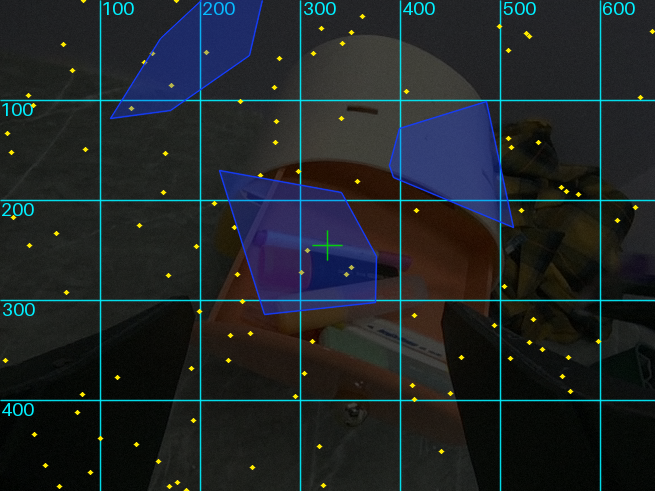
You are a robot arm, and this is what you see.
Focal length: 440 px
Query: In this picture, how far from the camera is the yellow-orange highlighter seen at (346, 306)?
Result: 0.280 meters
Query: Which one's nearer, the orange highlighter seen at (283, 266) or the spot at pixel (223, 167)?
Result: The orange highlighter seen at (283, 266)
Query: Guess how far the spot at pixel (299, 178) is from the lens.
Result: 0.336 meters
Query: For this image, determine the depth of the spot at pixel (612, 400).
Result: 0.067 meters
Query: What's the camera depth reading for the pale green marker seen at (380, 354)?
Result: 0.279 meters
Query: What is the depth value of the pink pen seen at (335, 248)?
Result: 0.310 meters
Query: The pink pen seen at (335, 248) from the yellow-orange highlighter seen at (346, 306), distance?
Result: 0.048 meters
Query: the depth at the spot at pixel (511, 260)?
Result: 0.659 meters
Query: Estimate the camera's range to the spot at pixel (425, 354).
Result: 0.314 meters
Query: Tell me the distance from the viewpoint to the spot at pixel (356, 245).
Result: 0.333 meters
